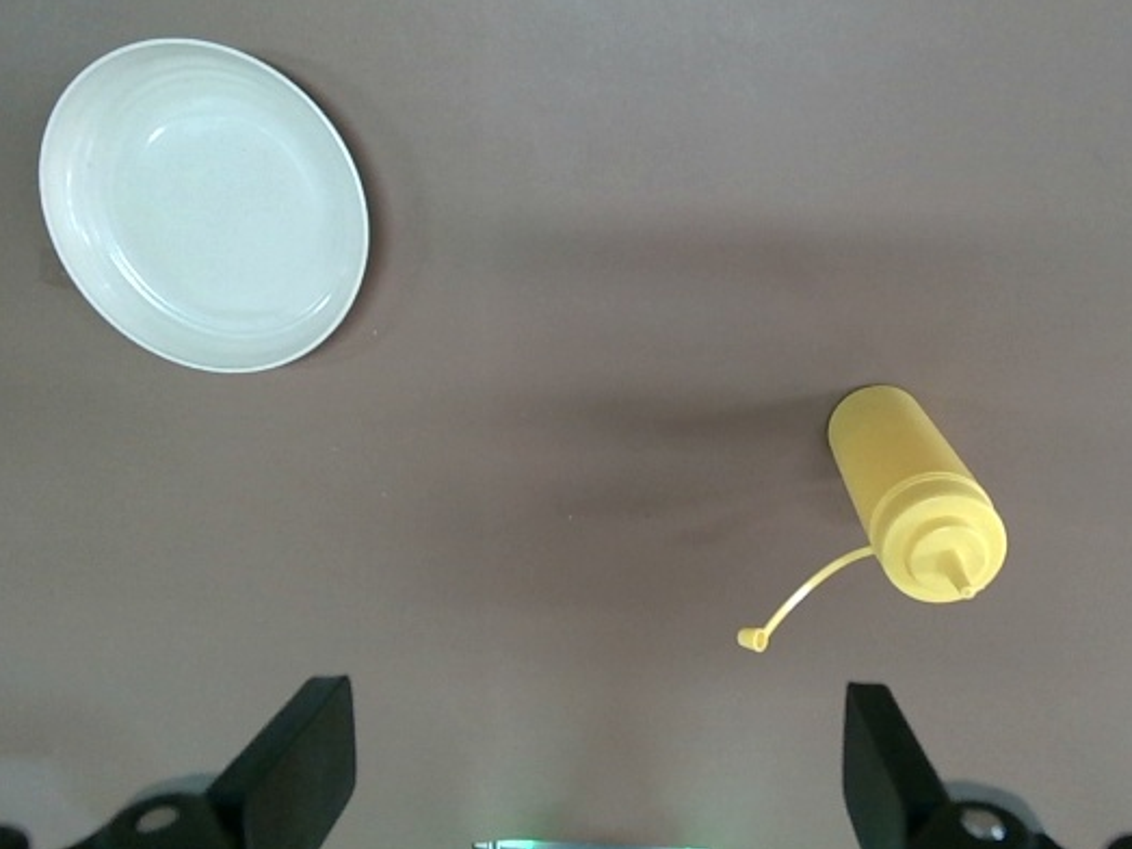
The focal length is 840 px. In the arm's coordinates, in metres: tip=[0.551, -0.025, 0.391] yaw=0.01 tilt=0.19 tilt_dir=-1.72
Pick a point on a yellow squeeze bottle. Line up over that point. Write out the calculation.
Yellow squeeze bottle: pixel (938, 536)
Going straight down, the gripper lands at: (655, 304)
Gap right in the image ≈ 0.135 m
Gap up in the image ≈ -0.075 m
Image right, in the arm's axes = (cos(yaw), sin(yaw)) = (cos(0.01), sin(0.01)) = (1.000, 0.010)
Image up, in the arm's axes = (-sin(yaw), cos(yaw)) = (-0.010, 1.000)
Move = gap right · image right + gap up · image up = 0.135 · (1.000, 0.010) + (-0.075) · (-0.010, 1.000) = (0.136, -0.074) m
Goal = tip + move = (0.551, -0.025) + (0.136, -0.074) = (0.687, -0.099) m
Distance to move = √(0.136² + (-0.074)²) = 0.155 m
Lined up before the move (within 0.02 m)? 0.155 ≥ 0.02, so no
